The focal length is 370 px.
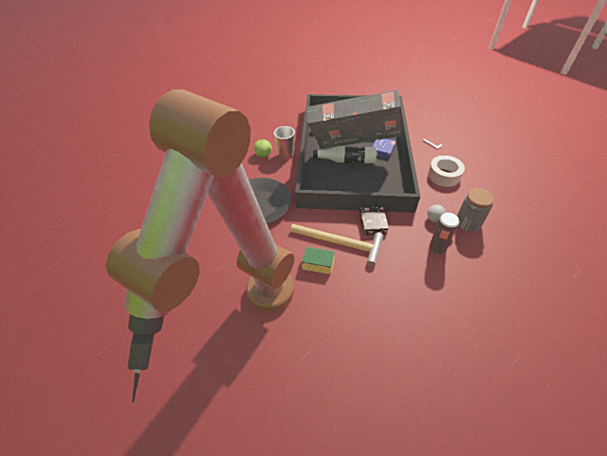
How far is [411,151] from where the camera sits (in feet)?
4.314

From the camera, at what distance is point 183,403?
0.859m

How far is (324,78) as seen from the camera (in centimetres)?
181.0

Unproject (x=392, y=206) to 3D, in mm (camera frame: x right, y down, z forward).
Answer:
(292, -70, 1212)

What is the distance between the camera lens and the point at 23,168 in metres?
1.417

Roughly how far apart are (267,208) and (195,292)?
1.209ft

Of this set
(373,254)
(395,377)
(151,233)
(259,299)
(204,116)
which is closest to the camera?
(204,116)

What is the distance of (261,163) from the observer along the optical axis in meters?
1.405

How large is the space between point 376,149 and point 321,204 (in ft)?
1.029

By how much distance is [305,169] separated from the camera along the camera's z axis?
1.373 m

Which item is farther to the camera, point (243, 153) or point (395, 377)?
point (395, 377)

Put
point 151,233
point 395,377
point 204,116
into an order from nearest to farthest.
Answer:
point 204,116, point 151,233, point 395,377

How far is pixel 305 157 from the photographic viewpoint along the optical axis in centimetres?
142.0

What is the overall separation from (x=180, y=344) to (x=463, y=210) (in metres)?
0.903

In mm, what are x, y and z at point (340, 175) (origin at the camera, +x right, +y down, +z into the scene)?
(134, -193, 1349)

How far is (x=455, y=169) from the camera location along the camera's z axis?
1.325 m

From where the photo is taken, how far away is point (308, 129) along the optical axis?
1534 mm

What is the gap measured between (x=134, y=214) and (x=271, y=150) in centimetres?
55.7

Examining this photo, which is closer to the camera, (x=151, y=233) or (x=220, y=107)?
(x=220, y=107)

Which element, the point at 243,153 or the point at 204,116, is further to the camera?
the point at 243,153

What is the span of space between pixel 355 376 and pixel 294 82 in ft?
4.619

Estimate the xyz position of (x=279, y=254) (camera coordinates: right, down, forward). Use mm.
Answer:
(-58, 63, 885)

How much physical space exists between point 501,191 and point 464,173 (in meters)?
0.139
